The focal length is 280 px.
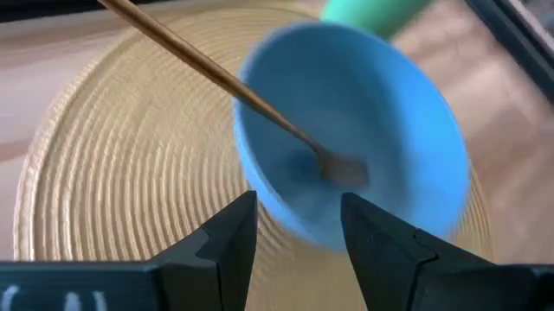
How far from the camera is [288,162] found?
19.1cm

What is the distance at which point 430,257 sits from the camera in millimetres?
61

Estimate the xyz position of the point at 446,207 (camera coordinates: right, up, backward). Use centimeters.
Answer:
(9.3, -2.8, -15.5)

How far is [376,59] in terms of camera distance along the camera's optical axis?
0.199 metres

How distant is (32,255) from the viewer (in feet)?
0.452

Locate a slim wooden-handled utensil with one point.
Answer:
(223, 78)

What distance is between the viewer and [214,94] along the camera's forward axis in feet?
0.690

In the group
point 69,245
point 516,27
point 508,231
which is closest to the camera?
point 69,245

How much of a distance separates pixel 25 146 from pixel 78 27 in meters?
0.093

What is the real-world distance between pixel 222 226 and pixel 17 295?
1.68 inches

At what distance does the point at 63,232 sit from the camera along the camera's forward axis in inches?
5.75

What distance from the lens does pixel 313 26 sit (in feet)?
0.563

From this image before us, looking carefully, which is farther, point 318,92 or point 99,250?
point 318,92

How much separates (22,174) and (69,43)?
9.4 centimetres

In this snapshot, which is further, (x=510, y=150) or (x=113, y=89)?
(x=510, y=150)

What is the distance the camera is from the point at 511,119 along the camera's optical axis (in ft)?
1.161

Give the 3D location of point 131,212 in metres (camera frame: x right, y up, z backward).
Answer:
(-0.085, -0.032, -0.161)

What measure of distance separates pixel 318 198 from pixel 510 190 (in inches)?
9.71
